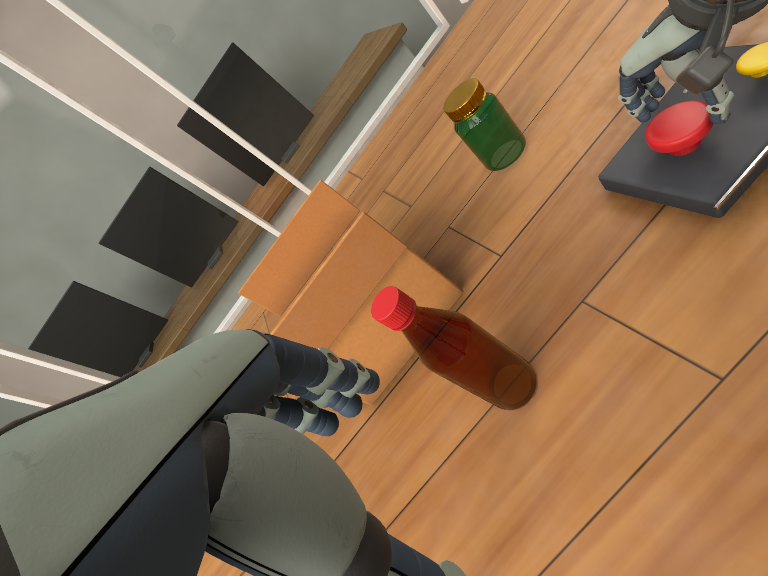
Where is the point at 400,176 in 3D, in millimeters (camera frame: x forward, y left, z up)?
(860, -37, 248)

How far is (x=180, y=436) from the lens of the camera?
0.215 feet

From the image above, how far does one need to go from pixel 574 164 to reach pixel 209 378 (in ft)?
1.85

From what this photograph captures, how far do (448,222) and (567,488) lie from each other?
43.0 centimetres

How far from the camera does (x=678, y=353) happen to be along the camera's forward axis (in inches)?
13.45

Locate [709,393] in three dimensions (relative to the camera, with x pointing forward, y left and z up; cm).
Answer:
(31.4, -26.4, -8.6)

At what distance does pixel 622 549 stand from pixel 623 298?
223 mm

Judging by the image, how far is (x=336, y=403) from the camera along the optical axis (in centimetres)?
17.6

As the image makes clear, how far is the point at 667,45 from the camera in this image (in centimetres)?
30.6

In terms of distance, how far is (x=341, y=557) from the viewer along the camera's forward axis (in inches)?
2.97

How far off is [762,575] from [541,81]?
2.227 ft

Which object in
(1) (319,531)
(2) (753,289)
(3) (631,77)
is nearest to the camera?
(1) (319,531)

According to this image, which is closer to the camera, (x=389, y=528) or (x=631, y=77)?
(x=631, y=77)

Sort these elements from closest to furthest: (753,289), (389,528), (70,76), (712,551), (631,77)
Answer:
(712,551) → (753,289) → (631,77) → (389,528) → (70,76)

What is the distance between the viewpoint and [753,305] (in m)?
0.32

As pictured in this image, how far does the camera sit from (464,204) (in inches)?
25.71

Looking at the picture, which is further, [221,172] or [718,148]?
[221,172]

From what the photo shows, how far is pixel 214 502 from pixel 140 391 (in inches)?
0.94

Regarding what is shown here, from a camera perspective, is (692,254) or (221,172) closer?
(692,254)

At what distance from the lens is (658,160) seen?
0.41m

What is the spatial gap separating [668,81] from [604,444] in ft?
1.47

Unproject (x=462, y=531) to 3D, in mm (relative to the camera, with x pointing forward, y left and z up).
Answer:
(401, -81, -252)

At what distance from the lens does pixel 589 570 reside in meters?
0.32
